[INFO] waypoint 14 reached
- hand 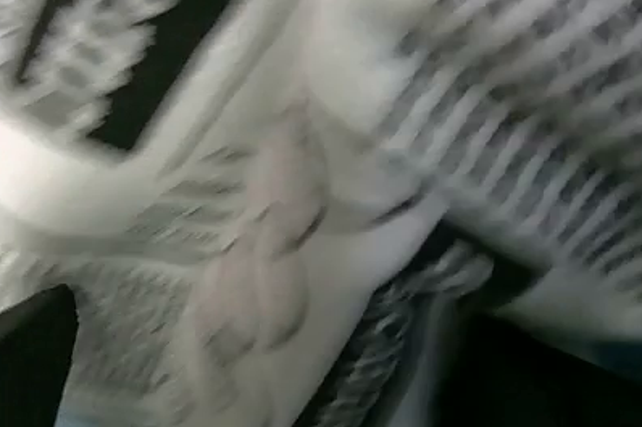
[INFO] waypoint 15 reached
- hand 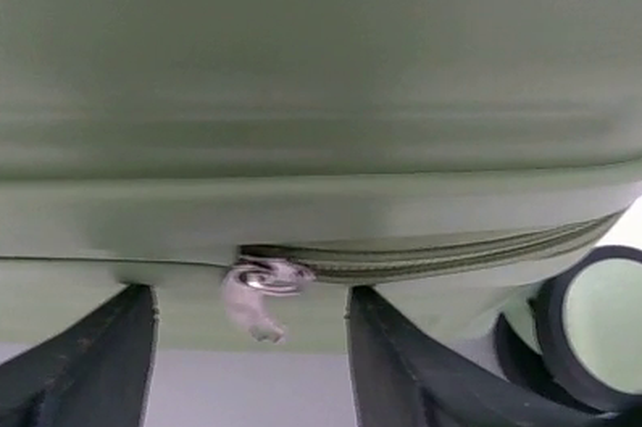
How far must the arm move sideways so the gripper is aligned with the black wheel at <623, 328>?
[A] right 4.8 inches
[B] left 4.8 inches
A
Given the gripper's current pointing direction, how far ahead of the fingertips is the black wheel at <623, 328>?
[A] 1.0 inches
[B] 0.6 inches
A
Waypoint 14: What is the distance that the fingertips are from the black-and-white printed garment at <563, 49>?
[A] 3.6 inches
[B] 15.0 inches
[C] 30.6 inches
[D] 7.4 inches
A
